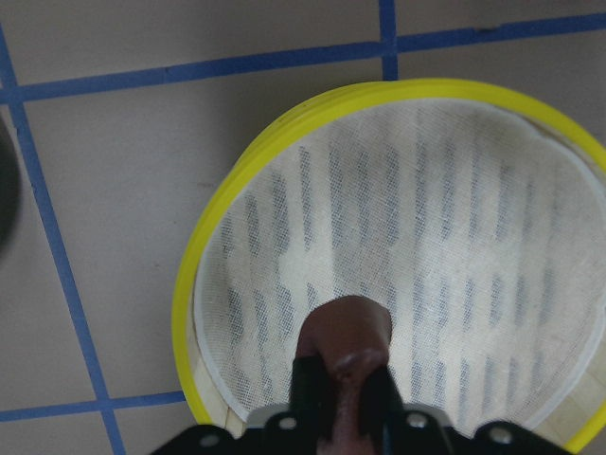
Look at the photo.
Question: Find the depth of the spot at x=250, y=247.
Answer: 21.7 centimeters

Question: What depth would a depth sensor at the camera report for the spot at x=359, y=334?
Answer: 14.7 centimeters

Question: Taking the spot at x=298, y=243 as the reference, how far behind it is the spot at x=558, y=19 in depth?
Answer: 5.2 centimeters

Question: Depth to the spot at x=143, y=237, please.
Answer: 30.8 centimeters

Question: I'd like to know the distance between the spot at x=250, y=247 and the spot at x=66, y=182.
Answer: 16.0 centimeters

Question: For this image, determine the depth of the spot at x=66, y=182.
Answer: 29.5 centimeters

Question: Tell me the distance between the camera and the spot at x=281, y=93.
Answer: 28.1 centimeters

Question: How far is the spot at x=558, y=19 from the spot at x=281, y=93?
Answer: 17.8 centimeters

